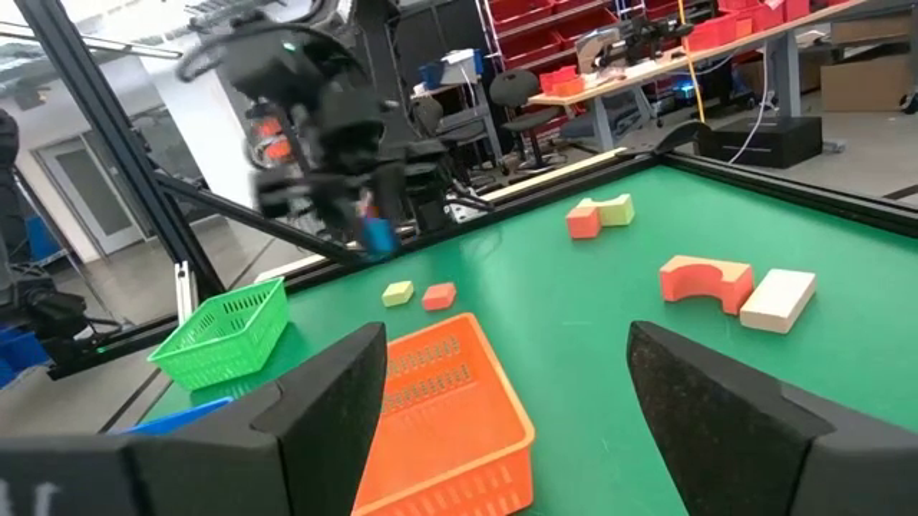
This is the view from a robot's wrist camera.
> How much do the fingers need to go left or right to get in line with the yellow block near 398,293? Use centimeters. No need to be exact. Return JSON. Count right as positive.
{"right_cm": -8}
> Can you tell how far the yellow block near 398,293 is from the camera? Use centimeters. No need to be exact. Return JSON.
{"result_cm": 54}
